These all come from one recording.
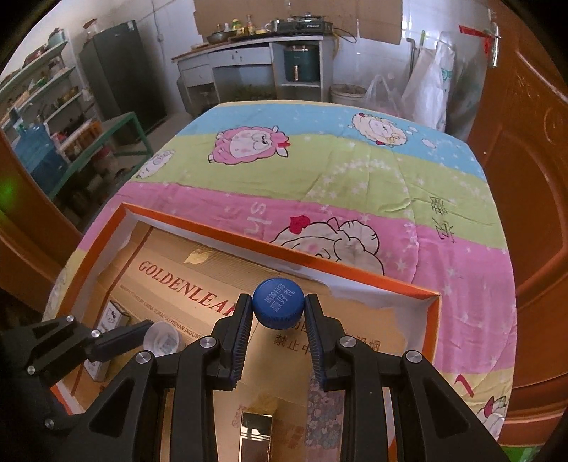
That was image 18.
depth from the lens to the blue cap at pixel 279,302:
11.5 centimetres
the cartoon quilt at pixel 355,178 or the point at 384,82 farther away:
the point at 384,82
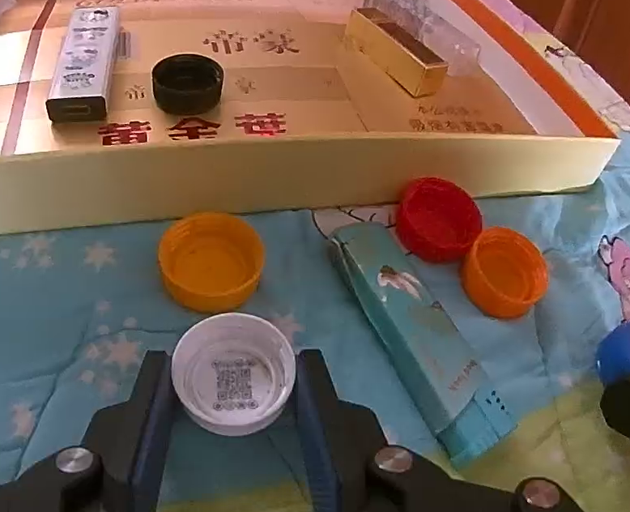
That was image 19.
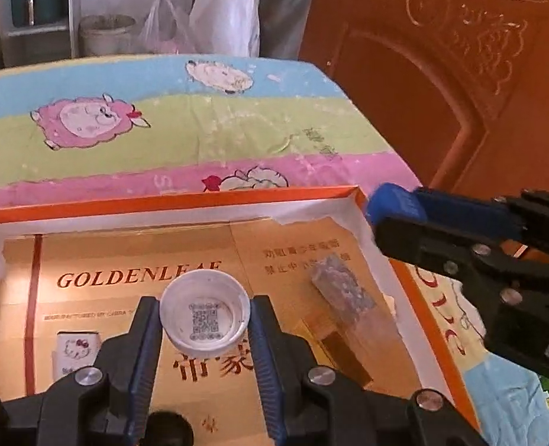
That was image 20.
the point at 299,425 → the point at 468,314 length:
27.6 centimetres
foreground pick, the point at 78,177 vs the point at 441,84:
the point at 78,177
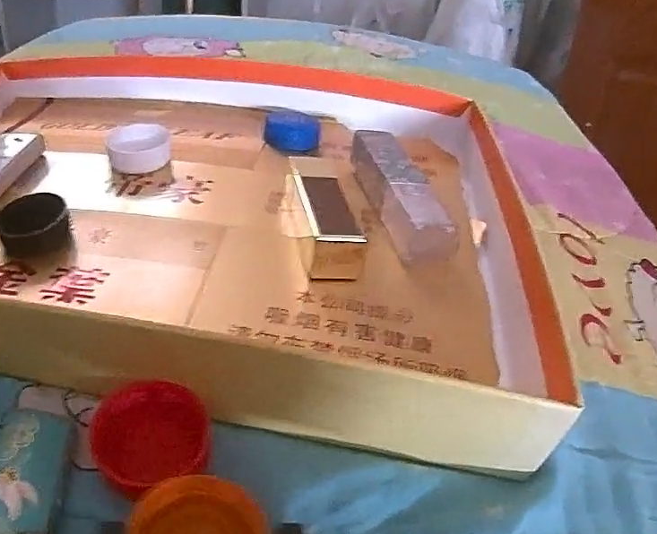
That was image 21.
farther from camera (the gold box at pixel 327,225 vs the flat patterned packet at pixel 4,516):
the gold box
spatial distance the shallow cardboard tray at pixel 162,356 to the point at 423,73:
41.6 centimetres
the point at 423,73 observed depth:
47.2 centimetres
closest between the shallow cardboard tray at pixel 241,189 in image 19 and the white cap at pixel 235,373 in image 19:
the white cap
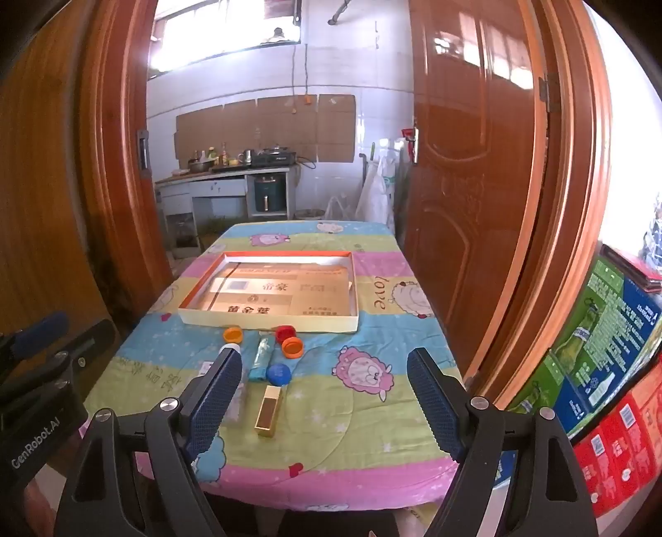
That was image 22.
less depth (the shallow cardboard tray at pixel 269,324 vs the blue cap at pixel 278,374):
the blue cap
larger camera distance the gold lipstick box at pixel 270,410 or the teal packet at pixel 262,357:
the teal packet
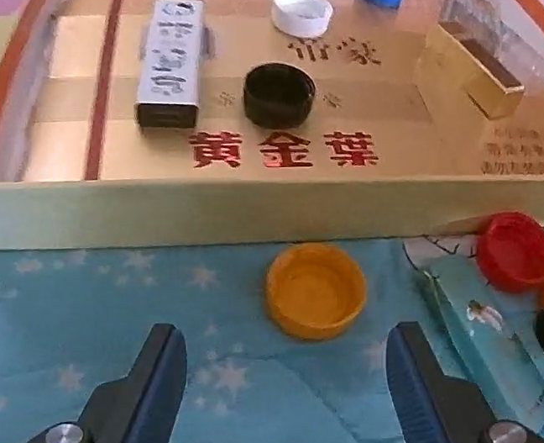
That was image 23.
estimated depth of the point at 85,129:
19.4 centimetres
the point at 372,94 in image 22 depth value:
180.0 centimetres
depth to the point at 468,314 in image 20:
28.6 centimetres
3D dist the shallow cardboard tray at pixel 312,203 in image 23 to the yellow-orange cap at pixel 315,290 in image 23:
2.7 centimetres
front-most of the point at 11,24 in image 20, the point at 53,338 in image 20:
the point at 53,338 in image 20
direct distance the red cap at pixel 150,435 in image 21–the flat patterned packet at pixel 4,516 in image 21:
4.2 centimetres
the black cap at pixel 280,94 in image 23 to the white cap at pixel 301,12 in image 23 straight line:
6.2 centimetres
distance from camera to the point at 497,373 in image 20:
25.0 centimetres
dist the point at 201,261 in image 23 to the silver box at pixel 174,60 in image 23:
9.1 centimetres
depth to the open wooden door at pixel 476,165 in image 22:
59.3 centimetres
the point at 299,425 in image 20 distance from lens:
7.1 centimetres
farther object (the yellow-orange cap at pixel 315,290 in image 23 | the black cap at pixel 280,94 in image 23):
the black cap
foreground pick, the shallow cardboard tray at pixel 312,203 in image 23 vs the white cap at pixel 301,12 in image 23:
the shallow cardboard tray
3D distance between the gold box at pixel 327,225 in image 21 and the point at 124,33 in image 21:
43.7 centimetres
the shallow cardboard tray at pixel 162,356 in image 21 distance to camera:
12.9 centimetres
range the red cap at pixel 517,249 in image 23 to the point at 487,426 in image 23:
11.4 centimetres
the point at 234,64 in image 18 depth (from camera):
112.9 centimetres
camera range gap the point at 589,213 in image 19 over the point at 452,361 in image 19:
6.9 centimetres
